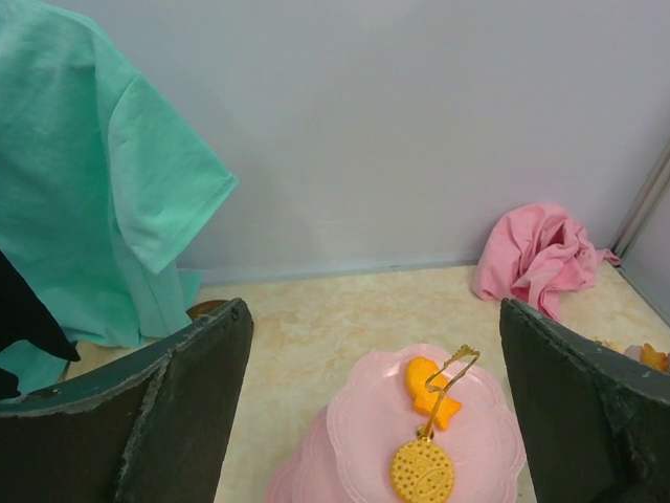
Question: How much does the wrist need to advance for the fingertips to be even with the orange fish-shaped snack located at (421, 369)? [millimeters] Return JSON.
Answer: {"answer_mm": 90}

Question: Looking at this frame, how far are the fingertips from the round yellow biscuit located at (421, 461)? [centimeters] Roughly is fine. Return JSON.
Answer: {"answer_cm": 23}

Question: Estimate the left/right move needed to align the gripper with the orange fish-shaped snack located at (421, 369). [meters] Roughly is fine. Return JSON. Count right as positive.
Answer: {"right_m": 0.04}

